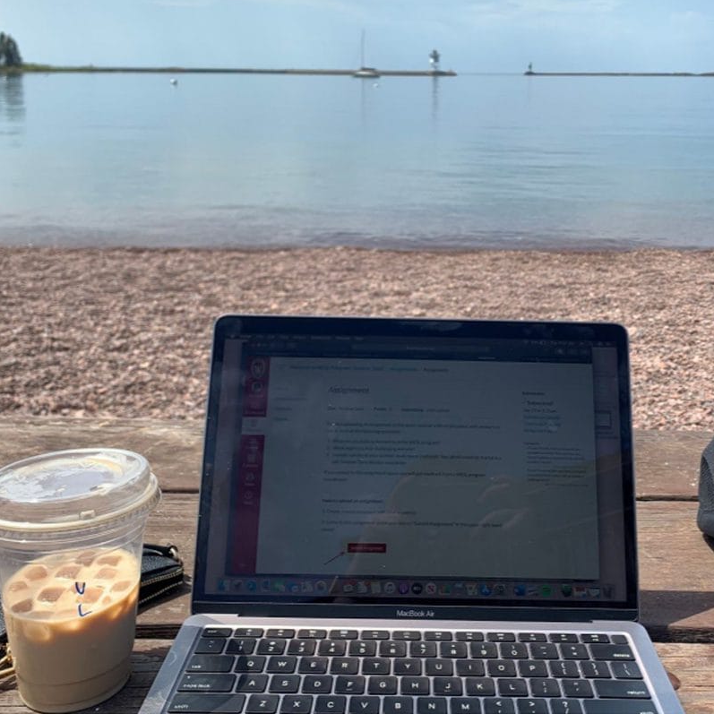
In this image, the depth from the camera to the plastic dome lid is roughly 658 millimeters.
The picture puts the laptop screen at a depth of 759 millimeters.
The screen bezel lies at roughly 734 millimeters from the camera.
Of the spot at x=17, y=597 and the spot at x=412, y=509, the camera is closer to the spot at x=17, y=597.
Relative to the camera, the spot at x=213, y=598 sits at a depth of 734 millimeters.
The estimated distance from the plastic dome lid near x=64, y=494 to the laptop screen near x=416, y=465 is 233 millimeters.
